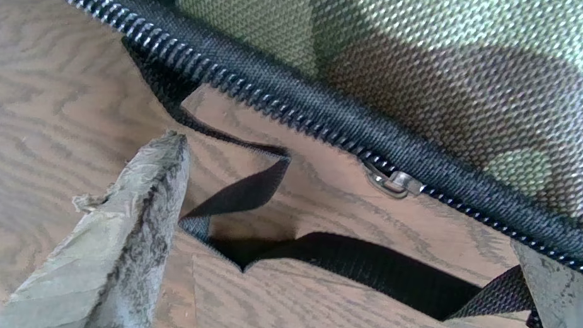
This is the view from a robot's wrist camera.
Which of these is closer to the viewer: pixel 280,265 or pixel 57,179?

Should be pixel 280,265.

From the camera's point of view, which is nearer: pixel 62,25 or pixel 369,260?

The closer one is pixel 369,260.

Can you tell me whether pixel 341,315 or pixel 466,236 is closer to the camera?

Going with pixel 466,236.

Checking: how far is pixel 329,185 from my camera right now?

Its depth is about 25.2 centimeters.

